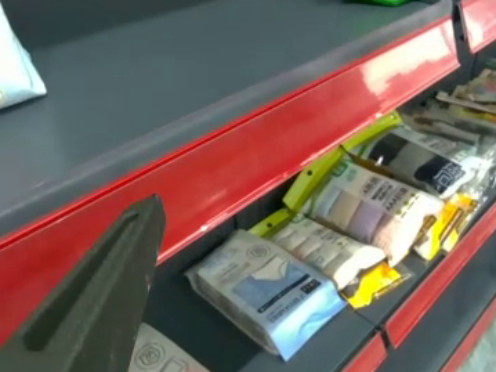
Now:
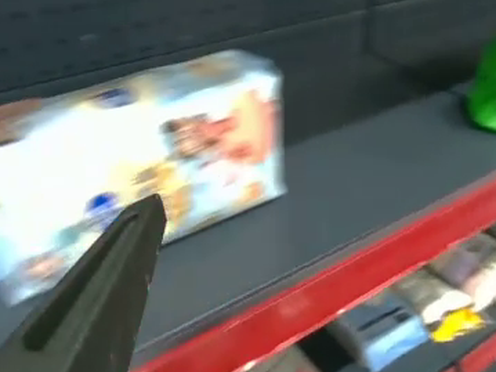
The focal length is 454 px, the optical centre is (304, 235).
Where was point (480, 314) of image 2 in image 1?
[397, 268]
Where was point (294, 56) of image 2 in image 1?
out of view
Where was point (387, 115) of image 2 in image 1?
[230, 0]
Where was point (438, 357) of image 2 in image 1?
[360, 323]
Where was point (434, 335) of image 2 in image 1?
[351, 301]
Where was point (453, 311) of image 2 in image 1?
[368, 270]
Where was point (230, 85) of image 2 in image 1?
out of view
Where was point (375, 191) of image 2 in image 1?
[207, 73]
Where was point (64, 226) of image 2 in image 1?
out of view
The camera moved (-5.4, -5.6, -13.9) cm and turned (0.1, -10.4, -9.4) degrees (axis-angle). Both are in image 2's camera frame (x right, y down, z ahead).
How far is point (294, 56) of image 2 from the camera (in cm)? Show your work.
Match in image 1: out of view, so can't triangulate
Depth ≈ 59.0 cm
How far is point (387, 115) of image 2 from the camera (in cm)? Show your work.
Match in image 1: (230, 0)
Lens distortion: small
Corrected for the turn = (230, 0) rotated by (-0.1, 10.4, 9.4) degrees = (352, 0)
Shift in y = 0 - 115 = -115 px
Pixels from centre = 0 - 235 = -235 px
Depth = (focal length * move down - pixels from centre * move ahead) / shift = (454 * (-5.6) - (-235) * (-13.9)) / (-115) = (-2542.4 - 3266.5) / (-115) = -5808.9 / (-115) = 50.5 cm
